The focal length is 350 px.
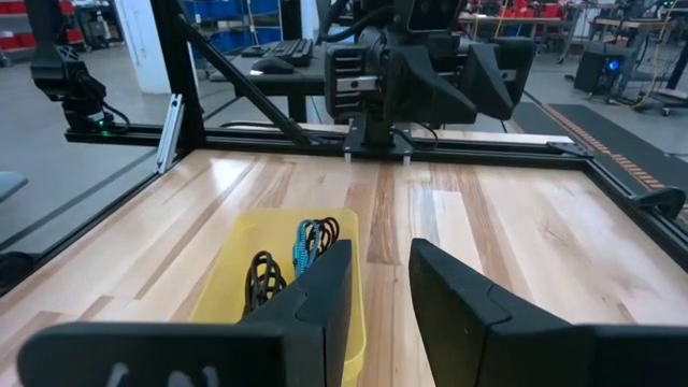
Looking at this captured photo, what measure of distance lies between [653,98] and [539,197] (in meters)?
4.494

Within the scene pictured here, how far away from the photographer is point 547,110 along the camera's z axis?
370.3cm

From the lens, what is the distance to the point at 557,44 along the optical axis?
16.015 ft

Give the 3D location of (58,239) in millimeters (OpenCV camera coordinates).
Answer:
(-363, 54, 431)

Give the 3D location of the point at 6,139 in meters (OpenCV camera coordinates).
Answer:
(-2.781, -0.465, 2.810)

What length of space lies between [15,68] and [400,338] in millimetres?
7288

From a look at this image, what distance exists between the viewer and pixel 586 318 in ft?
1.094

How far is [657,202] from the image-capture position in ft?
1.547

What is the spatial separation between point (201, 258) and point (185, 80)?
374mm

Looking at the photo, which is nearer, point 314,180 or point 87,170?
point 314,180

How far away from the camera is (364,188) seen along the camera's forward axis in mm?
555

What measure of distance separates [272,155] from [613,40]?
520.7 centimetres

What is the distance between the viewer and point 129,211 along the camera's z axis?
491mm

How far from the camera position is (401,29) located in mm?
290

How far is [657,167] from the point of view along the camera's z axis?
8.195 feet

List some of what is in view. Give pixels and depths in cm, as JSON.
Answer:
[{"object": "tray", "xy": [232, 289], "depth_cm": 32.1}]

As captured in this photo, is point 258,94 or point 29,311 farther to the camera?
point 258,94

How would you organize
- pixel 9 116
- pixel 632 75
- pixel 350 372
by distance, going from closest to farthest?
pixel 350 372
pixel 9 116
pixel 632 75
